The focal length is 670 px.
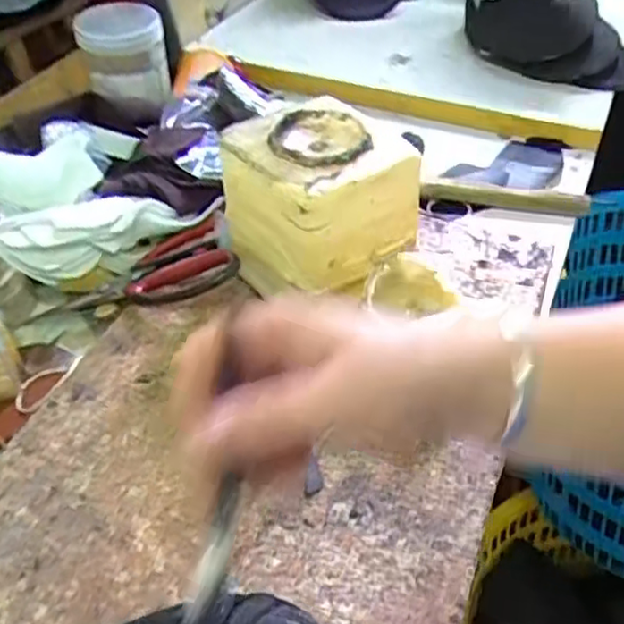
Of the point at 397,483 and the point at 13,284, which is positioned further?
the point at 13,284

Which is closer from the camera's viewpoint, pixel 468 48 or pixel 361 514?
pixel 361 514

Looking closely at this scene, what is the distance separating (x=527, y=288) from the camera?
523 mm

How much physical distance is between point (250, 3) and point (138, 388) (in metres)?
0.677

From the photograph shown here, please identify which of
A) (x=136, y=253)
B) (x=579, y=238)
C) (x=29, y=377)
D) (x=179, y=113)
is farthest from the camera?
(x=579, y=238)

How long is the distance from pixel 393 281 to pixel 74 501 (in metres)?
0.249

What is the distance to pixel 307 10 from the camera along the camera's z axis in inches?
41.02

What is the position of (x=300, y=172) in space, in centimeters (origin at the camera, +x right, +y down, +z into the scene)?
(-0.7, -8.9, 43.4)

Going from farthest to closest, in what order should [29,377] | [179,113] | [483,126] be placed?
1. [483,126]
2. [179,113]
3. [29,377]

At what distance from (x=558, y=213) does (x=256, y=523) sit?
43.2 centimetres

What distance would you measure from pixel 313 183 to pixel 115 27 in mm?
445

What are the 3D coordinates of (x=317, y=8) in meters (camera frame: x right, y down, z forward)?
(0.009, -0.455, 1.022)

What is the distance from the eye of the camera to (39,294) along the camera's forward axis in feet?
1.882

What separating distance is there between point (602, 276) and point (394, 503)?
861 mm

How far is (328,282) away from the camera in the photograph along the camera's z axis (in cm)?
46.1

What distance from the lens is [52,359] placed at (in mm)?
529

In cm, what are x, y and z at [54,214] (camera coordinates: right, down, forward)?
(-19.9, -7.5, 52.9)

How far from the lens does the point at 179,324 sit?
51.2 centimetres

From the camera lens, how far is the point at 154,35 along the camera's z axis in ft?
2.440

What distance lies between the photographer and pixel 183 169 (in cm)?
59.9

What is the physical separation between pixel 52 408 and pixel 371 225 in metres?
0.247

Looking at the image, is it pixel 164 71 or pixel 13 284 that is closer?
pixel 13 284

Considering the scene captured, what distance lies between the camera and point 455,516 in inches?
15.18
